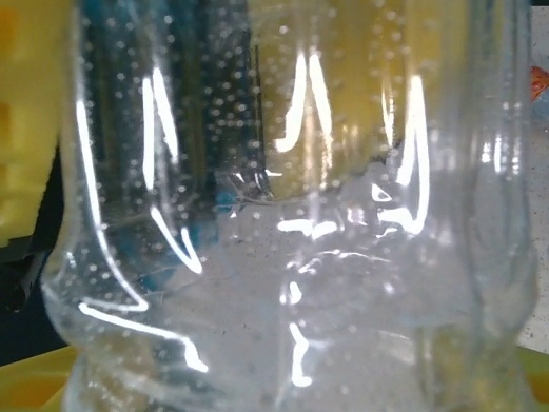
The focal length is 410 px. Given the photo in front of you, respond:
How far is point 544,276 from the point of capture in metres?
0.364

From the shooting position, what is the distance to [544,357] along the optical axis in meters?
0.074

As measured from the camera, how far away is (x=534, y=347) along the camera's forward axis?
0.338m

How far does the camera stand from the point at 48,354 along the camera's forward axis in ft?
0.256

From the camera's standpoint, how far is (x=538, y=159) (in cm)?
43.0

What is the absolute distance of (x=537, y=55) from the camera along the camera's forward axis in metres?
0.514

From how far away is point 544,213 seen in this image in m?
0.396

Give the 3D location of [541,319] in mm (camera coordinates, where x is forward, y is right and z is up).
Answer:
(346, 226, -97)

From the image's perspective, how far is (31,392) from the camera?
0.237 ft

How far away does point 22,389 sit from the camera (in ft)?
0.235
